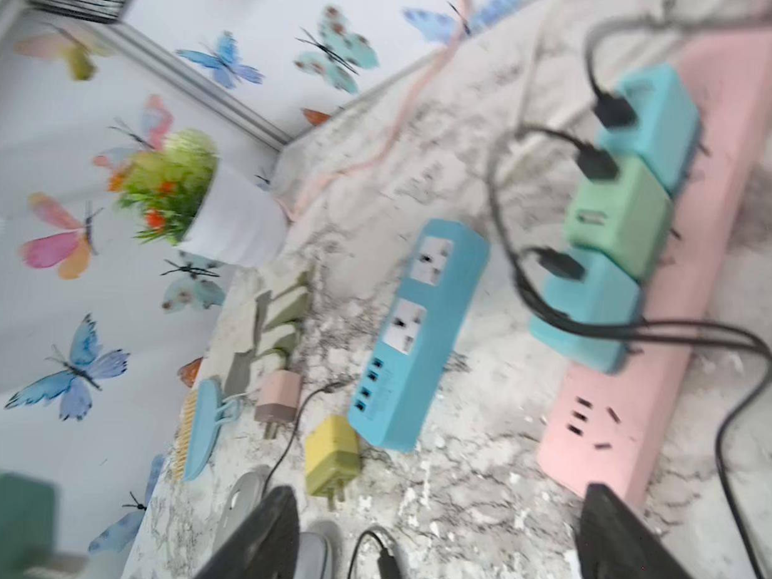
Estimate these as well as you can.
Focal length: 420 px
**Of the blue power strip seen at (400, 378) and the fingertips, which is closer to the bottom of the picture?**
The fingertips are closer to the bottom edge than the blue power strip seen at (400, 378).

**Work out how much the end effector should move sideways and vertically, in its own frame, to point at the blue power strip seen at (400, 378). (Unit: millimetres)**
The sideways and vertical offset from the gripper's axis to the blue power strip seen at (400, 378) is 19 millimetres to the left and 101 millimetres down.

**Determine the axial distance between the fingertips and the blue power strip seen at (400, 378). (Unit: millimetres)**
About 165 millimetres.

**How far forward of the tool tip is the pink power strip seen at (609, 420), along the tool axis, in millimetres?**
About 78 millimetres along the axis.

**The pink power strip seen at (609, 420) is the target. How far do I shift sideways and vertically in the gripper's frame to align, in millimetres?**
Go 80 millimetres to the right and 50 millimetres down.

